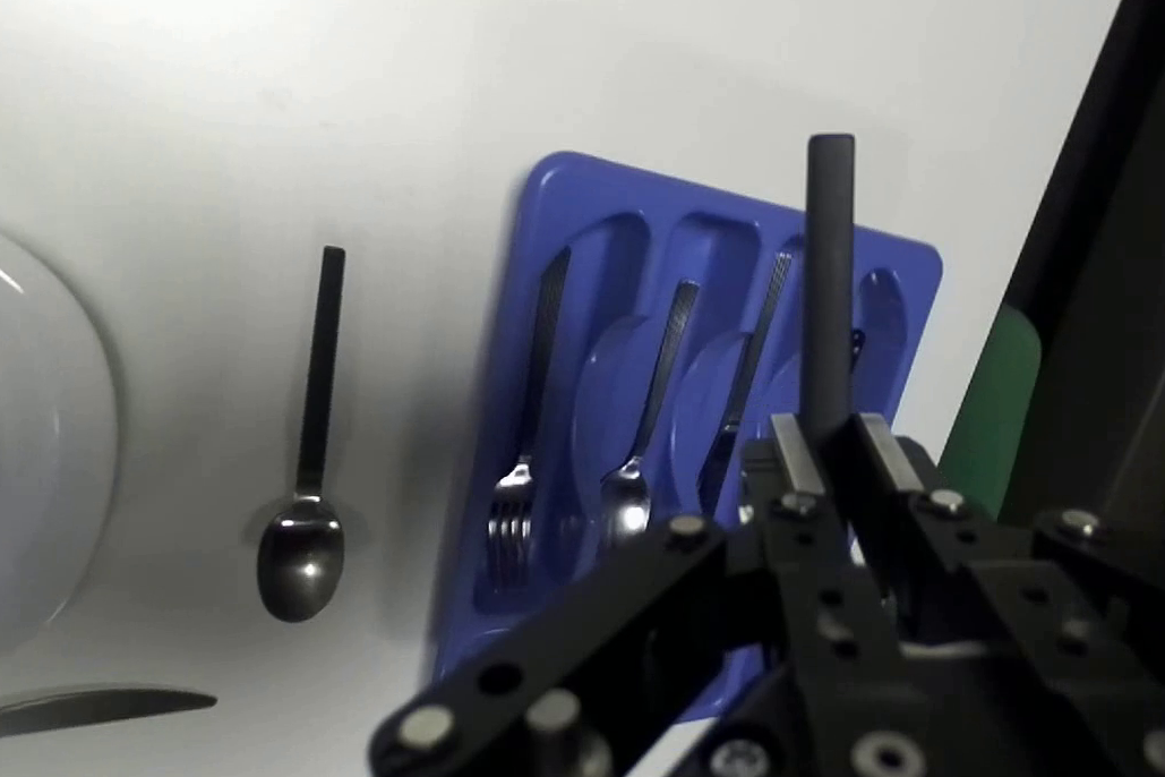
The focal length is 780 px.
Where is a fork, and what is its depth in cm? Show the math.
Location: (830, 275)
Opposite edges: (826, 442), (828, 134)
Apparent span = √((828 − 826)² + (442 − 134)²) = 308 px
Physical span ≈ 6.3 cm
Distance from the camera = focal length × physical span ÷ apparent span = 780 × 6.3 ÷ 308 = 16.0 cm
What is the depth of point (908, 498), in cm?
12.8
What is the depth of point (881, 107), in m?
0.494
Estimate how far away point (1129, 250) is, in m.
1.401
